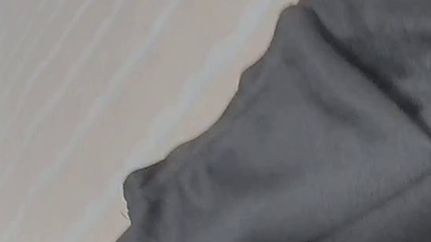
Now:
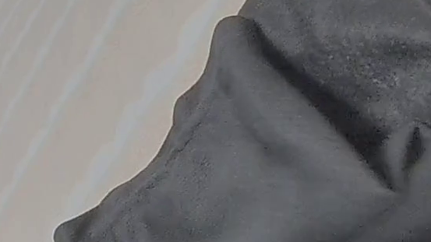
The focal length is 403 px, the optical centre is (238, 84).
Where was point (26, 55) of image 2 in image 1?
[87, 27]
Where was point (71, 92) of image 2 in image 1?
[135, 62]
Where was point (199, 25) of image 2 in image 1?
[260, 9]
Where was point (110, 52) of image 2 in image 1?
[175, 28]
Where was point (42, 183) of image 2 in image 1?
[104, 141]
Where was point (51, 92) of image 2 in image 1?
[114, 61]
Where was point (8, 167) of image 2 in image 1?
[68, 127]
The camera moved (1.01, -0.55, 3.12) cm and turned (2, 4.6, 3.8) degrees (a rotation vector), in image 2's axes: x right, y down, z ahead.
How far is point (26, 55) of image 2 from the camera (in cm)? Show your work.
Match in image 1: (87, 27)
Lens distortion: too large to triangulate
Depth ≈ 34.3 cm
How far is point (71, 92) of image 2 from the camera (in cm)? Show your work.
Match in image 1: (135, 62)
Lens distortion: too large to triangulate
Depth ≈ 25.1 cm
